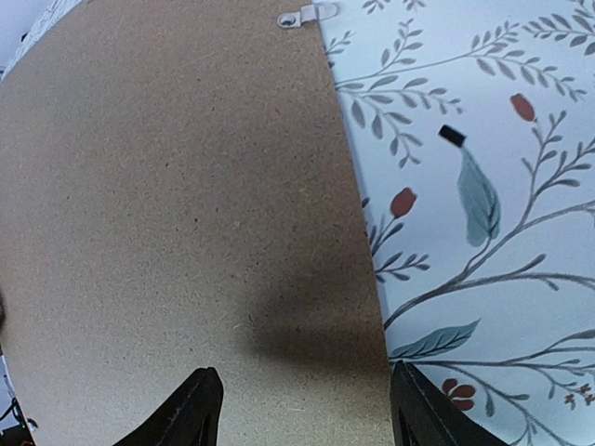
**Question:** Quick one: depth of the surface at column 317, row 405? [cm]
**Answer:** 10.7 centimetres

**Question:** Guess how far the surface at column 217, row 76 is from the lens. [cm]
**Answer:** 12.1 centimetres

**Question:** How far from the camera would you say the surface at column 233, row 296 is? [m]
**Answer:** 0.117 metres

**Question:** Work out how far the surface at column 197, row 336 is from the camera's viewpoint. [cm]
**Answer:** 12.2 centimetres

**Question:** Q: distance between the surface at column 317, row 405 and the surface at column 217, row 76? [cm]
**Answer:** 13.8 centimetres

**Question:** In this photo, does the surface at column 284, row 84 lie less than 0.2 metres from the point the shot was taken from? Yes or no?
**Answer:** Yes

